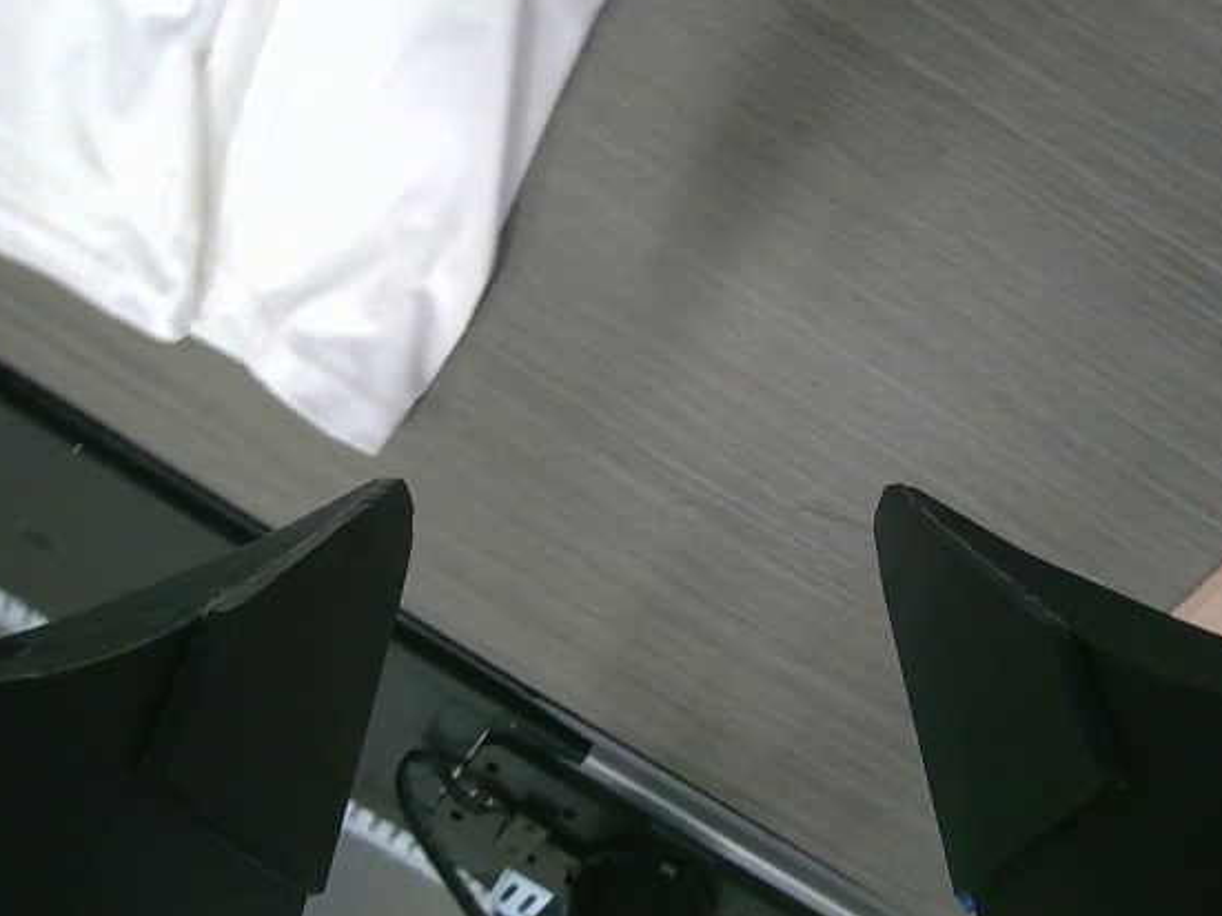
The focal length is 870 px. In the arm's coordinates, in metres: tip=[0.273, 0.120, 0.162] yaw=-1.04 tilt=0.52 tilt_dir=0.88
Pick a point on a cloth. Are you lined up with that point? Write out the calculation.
Cloth: at (249, 89)
Where the gripper would land: (736, 277)
Gap right in the image: about -0.159 m
Gap up in the image: about 0.057 m
Image right, in the arm's axes = (cos(yaw), sin(yaw)) = (cos(-1.04), sin(-1.04)) = (0.506, -0.862)
Image up, in the arm's axes = (-sin(yaw), cos(yaw)) = (0.862, 0.506)
Move = gap right * image right + gap up * image up = -0.159 * (0.506, -0.862) + 0.057 * (0.862, 0.506) = (-0.031, 0.166) m
Goal = tip + move = (0.273, 0.120) + (-0.031, 0.166) = (0.242, 0.286) m
Length of the move = sqrt((-0.031)^2 + 0.166^2) = 0.169 m
Lined up (within 0.02 m)? 0.169 >= 0.02, so no
